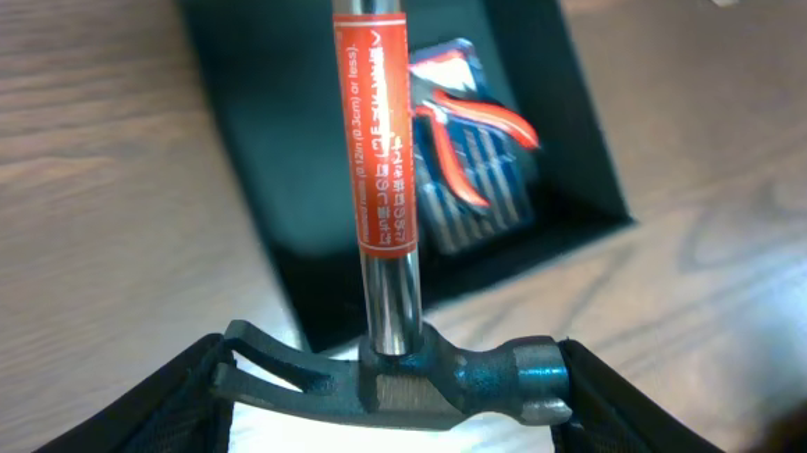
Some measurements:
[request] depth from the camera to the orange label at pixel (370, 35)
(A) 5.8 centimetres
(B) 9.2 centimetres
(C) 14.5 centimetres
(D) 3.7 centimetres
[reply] A
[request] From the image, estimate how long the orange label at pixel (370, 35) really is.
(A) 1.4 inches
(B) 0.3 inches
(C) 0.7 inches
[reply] A
